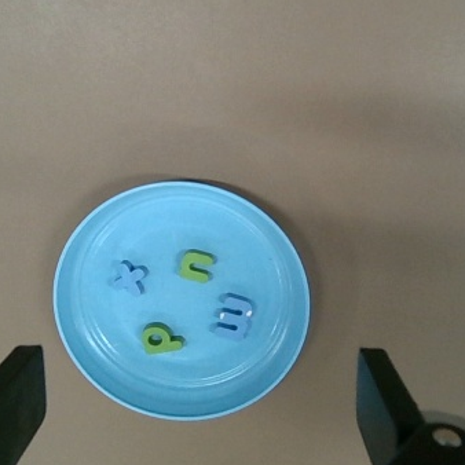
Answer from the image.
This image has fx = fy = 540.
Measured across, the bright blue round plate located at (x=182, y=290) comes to 199 mm.
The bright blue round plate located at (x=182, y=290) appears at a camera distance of 434 mm.
